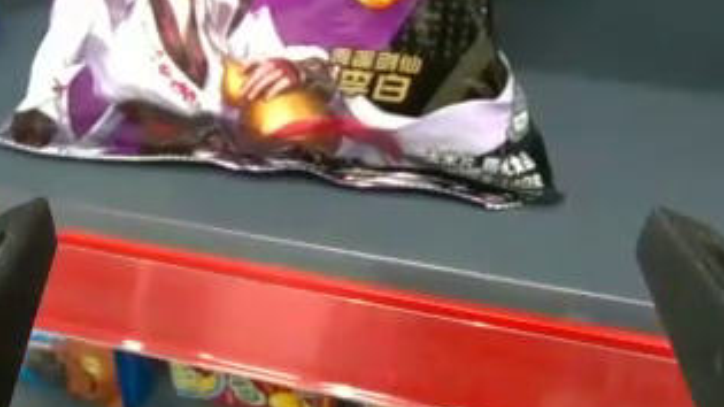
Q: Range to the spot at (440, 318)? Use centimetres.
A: 23.9 centimetres
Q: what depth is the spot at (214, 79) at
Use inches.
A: 9.5 inches
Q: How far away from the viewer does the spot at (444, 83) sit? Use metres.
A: 0.235 metres
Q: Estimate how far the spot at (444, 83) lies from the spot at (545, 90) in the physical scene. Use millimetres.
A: 94 millimetres
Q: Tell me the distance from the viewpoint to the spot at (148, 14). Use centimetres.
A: 24.1 centimetres
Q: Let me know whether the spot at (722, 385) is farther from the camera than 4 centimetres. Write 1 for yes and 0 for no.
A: 1
